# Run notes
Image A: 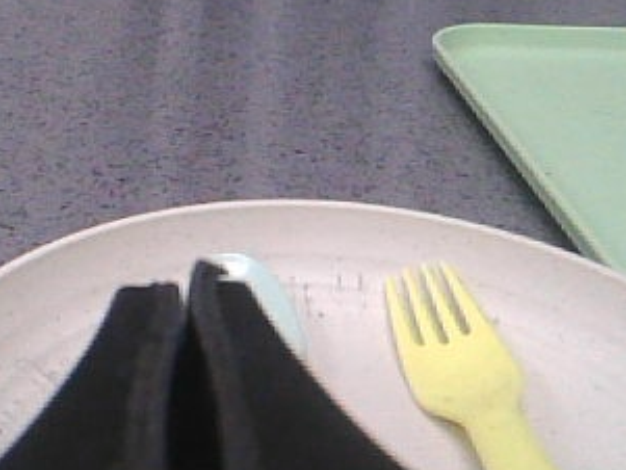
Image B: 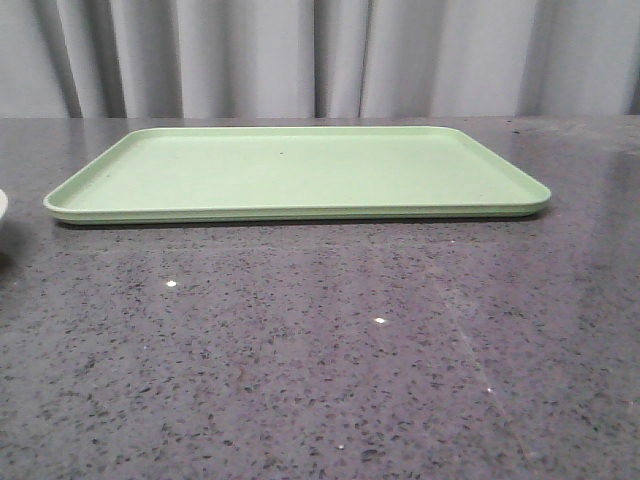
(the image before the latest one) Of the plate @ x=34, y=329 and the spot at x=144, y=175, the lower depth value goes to the plate @ x=34, y=329.
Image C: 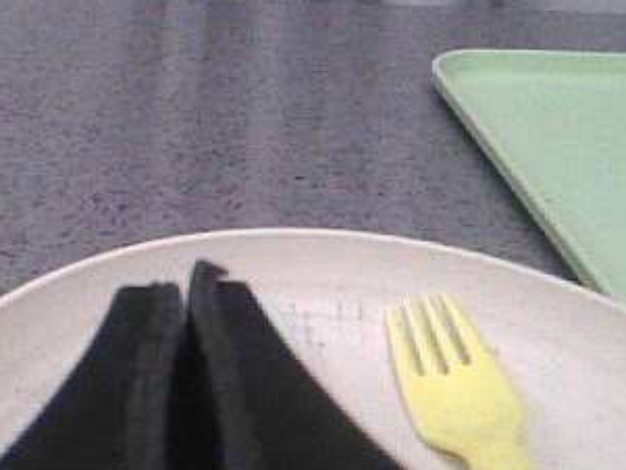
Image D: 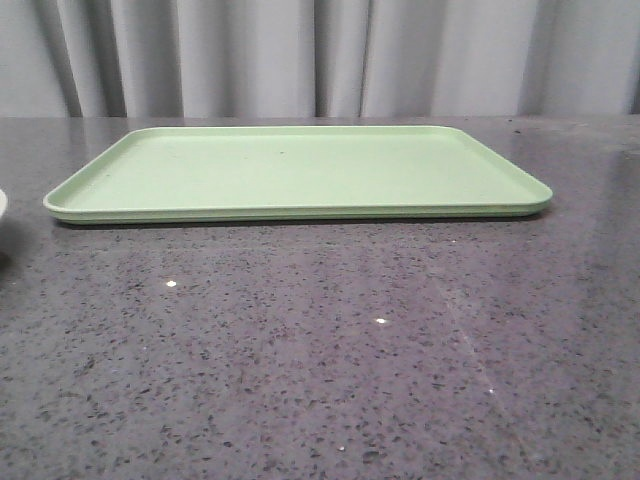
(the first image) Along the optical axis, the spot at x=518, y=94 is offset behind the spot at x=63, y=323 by 21.0 cm.
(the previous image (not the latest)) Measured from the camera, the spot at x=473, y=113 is 43.7 cm away.
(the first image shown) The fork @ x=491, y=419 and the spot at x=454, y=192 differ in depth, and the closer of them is the fork @ x=491, y=419.
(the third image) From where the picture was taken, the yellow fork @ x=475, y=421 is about 25.5 cm away.
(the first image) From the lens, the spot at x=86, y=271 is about 26.0 cm away.
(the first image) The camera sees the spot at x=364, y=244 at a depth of 29.0 cm.
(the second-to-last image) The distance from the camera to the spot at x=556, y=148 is 43.9 cm.
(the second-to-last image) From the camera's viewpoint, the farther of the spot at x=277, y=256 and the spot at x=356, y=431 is the spot at x=277, y=256.
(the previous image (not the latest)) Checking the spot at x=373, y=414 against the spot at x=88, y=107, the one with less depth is the spot at x=373, y=414.
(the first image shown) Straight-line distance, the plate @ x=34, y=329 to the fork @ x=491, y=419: 10.9 cm.
